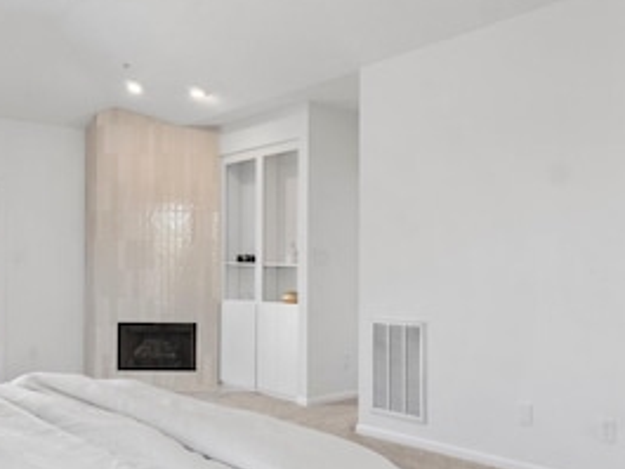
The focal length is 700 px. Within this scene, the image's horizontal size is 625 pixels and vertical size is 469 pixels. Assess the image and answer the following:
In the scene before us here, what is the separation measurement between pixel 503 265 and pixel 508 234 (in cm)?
18

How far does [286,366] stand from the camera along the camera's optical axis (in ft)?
20.2

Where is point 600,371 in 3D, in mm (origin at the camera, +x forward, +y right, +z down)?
(3526, 1486, 708)

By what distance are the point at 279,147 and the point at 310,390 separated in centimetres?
219

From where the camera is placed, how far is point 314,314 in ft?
19.6

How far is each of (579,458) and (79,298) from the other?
16.0 feet

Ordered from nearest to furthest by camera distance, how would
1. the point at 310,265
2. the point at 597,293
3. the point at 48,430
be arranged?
the point at 48,430
the point at 597,293
the point at 310,265

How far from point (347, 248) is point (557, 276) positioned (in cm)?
266

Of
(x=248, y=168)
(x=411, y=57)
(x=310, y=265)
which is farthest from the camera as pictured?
(x=248, y=168)

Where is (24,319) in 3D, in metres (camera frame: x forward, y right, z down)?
(6.50, -2.60, 0.79)

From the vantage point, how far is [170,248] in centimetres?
672

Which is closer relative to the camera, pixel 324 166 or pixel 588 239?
pixel 588 239

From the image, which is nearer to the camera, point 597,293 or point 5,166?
point 597,293

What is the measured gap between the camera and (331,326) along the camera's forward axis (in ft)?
19.9

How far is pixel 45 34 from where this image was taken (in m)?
5.67

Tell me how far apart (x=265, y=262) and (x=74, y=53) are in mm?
2390

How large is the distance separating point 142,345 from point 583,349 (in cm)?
425

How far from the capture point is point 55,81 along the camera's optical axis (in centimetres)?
614

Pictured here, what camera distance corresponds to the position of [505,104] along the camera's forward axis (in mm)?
4079

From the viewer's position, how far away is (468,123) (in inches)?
169

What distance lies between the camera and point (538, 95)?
3918 mm

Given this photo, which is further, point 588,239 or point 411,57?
point 411,57

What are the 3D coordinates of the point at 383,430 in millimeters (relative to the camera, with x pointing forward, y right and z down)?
(4702, 487, 1339)
